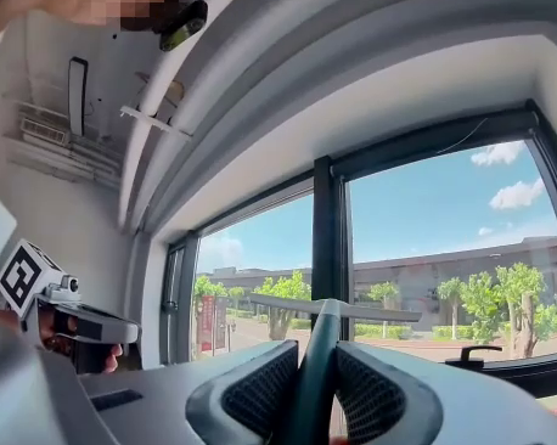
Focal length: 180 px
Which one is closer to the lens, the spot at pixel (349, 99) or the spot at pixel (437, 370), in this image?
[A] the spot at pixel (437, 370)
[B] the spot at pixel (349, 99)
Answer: [A] the spot at pixel (437, 370)
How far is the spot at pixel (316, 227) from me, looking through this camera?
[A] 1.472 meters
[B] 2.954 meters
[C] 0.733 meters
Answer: [C] 0.733 meters
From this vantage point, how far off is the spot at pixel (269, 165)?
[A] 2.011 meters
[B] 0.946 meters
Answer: [B] 0.946 meters
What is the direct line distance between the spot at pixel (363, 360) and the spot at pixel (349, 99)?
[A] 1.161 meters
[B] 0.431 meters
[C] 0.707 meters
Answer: [C] 0.707 meters
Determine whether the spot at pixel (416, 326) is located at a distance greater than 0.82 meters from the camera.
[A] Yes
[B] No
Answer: [B] No
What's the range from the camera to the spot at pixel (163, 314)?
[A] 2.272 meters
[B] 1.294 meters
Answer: [A] 2.272 meters
